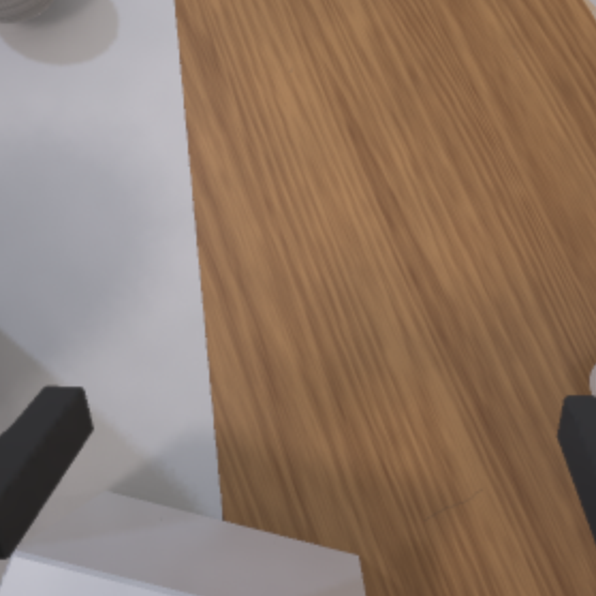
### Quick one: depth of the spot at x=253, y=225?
20.0 centimetres

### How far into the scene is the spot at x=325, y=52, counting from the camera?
20.5 centimetres

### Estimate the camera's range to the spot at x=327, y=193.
20.0 centimetres

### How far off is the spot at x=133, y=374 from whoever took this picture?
19.7 centimetres

